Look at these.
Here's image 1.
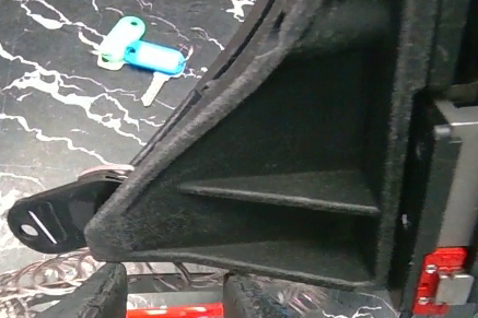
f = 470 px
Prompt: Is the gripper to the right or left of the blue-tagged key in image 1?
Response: right

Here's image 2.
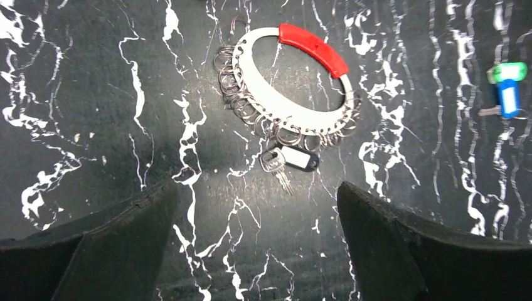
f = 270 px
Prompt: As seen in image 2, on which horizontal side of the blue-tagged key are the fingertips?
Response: left

